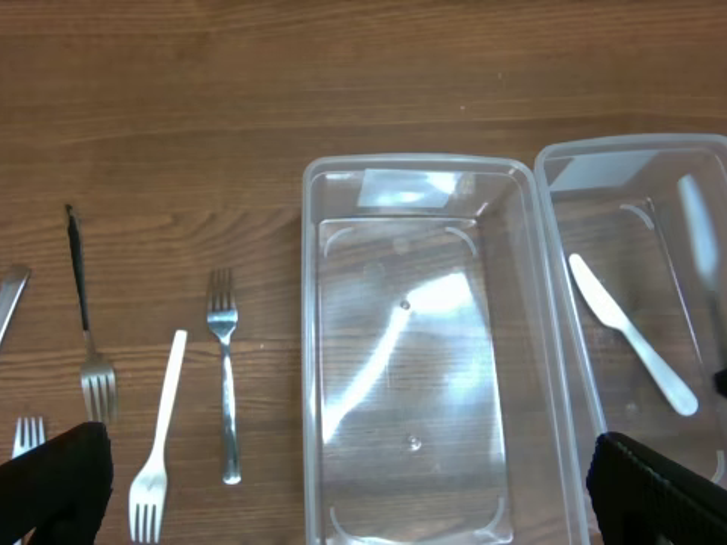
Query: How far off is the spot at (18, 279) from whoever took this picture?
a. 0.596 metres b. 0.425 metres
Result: b
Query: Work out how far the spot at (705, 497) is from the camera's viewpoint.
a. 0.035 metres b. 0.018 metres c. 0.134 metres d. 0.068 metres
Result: d
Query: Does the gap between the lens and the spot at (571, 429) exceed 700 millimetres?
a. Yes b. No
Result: b
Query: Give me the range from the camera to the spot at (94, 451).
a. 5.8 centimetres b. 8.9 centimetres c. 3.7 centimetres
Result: b
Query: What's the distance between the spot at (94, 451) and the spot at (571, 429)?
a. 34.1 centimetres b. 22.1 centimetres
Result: a
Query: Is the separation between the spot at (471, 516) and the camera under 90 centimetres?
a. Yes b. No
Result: a
